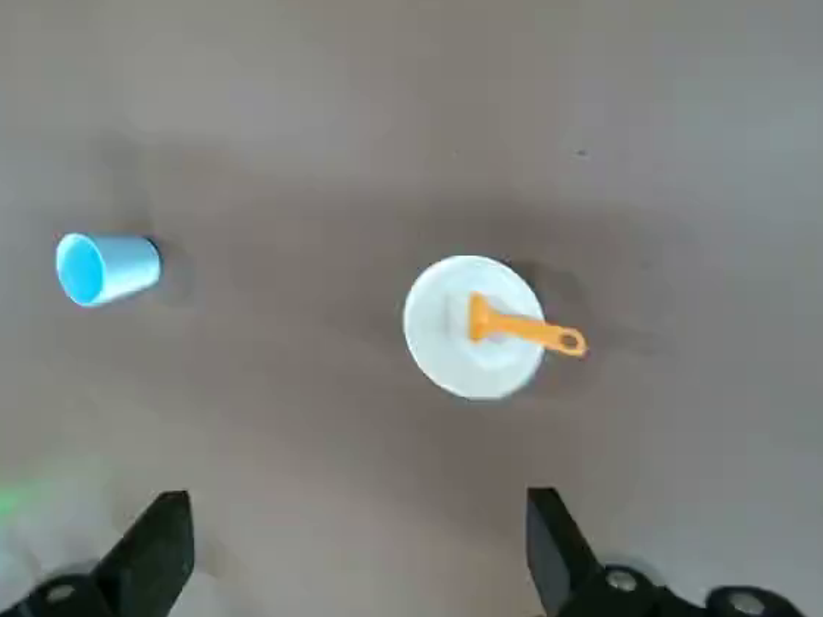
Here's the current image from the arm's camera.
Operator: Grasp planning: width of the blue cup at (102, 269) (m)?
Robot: Somewhere near 0.068 m.
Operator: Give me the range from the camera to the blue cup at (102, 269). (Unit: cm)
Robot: Roughly 57.3 cm.
